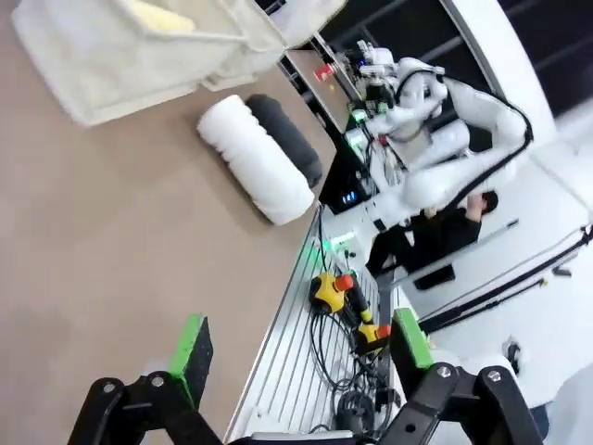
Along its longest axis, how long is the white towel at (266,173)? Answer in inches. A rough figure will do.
around 8in
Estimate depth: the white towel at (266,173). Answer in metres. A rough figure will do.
around 0.48m
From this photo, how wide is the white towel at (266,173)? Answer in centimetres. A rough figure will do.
around 8cm
